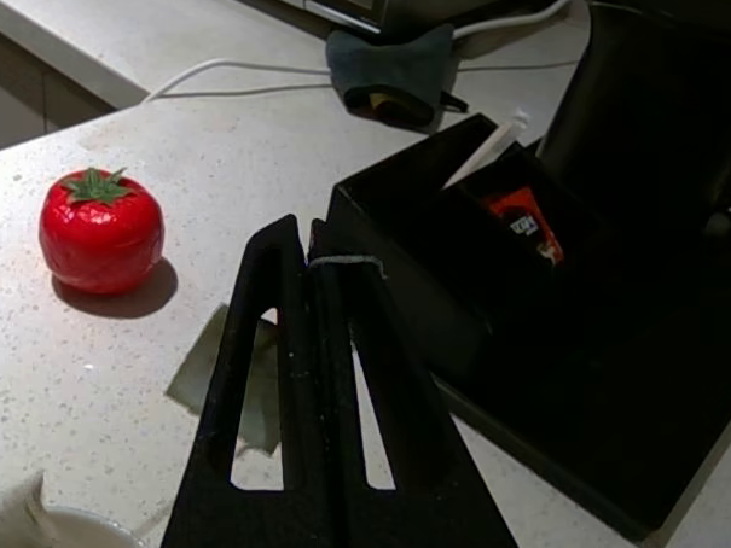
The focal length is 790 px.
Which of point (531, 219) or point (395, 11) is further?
point (395, 11)

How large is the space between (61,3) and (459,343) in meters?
0.63

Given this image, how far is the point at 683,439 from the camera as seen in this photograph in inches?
19.10

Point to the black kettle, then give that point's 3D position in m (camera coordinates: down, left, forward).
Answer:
(659, 109), at (-0.107, -0.188, 0.552)

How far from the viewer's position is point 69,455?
1.269ft

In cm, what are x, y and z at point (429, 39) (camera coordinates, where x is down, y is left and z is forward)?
(-23.2, -6.0, 80.2)

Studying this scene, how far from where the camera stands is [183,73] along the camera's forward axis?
0.74 meters

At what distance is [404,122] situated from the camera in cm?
74.1

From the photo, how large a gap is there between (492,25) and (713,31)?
1.272ft

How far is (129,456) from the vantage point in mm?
396

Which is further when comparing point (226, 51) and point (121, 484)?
point (226, 51)

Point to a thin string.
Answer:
[344,258]

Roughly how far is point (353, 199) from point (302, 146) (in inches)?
9.10

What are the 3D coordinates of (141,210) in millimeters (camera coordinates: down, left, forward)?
(-38, 135, 463)

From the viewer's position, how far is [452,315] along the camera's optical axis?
0.45m

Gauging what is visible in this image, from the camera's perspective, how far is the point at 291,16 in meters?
0.90

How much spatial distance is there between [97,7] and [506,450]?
0.65 metres

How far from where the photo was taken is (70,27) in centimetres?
77.8

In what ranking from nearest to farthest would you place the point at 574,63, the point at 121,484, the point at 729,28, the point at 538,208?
the point at 121,484
the point at 729,28
the point at 538,208
the point at 574,63
